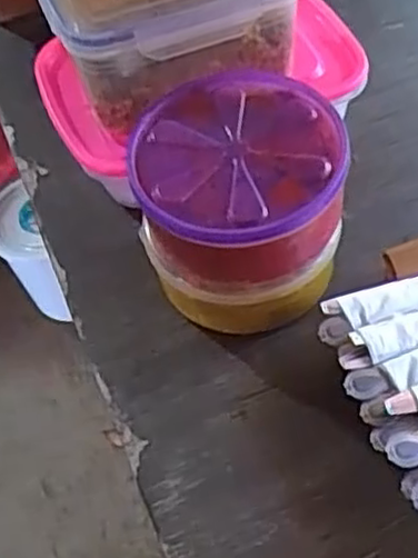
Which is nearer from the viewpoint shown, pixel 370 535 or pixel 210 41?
pixel 370 535

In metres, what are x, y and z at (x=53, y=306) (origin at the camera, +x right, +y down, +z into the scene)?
(-0.342, 0.062, 1.740)

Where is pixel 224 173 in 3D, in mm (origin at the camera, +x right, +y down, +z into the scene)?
(10, -66, 487)

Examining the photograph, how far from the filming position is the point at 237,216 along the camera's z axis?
1.535 feet

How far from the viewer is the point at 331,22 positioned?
62.5 cm

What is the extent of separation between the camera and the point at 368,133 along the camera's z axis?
67.0 cm

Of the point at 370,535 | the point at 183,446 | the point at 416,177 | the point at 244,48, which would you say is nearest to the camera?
the point at 370,535

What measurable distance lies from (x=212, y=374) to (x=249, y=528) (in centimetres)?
11.2

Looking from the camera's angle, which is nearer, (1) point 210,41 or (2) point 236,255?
(2) point 236,255

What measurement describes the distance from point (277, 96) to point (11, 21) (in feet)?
1.255

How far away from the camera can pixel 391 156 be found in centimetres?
65.1

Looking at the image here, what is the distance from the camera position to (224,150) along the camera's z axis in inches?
19.71

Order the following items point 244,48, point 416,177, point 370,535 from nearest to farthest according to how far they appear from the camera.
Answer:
point 370,535 < point 244,48 < point 416,177

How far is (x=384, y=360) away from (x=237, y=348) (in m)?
0.111

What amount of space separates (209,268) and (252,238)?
0.169 feet

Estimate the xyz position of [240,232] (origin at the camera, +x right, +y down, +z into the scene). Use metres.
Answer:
(0.019, -0.027, 0.457)

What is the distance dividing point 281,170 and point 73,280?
205mm

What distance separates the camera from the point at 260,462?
500 mm

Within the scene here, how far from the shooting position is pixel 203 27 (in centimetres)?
53.0

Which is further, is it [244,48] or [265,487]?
[244,48]

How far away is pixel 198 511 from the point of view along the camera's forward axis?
488 mm

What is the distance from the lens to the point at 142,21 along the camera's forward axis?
0.524 m

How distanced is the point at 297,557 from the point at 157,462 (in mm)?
111
